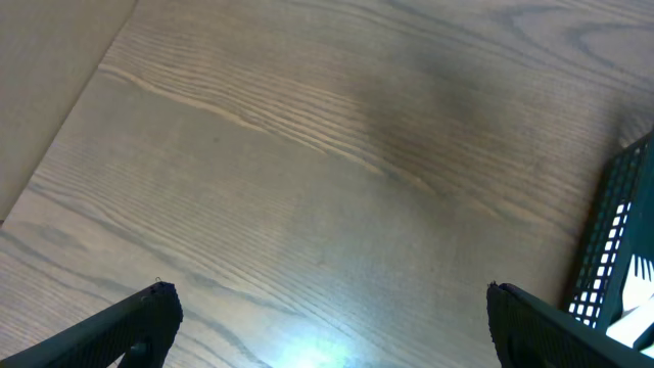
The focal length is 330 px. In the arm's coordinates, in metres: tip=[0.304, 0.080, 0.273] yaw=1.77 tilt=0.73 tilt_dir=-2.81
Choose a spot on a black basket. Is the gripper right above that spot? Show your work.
Black basket: at (618, 234)
Where the gripper would land: (356, 282)
Error right in the picture ≈ 0.232 m
Error up in the picture ≈ 0.043 m
Picture right, in the arm's axes = (cos(yaw), sin(yaw)) = (cos(1.77), sin(1.77)) = (-0.198, 0.980)
Picture up, in the arm's axes = (-sin(yaw), cos(yaw)) = (-0.980, -0.198)
Move = error right * picture right + error up * picture up = 0.232 * (-0.198, 0.980) + 0.043 * (-0.980, -0.198) = (-0.088, 0.219) m
New position = tip + move = (0.304, 0.080) + (-0.088, 0.219) = (0.216, 0.299) m
Length of the move = sqrt((-0.088)^2 + 0.219^2) = 0.236 m
Lined up (within 0.02 m)? 0.236 >= 0.02, so no
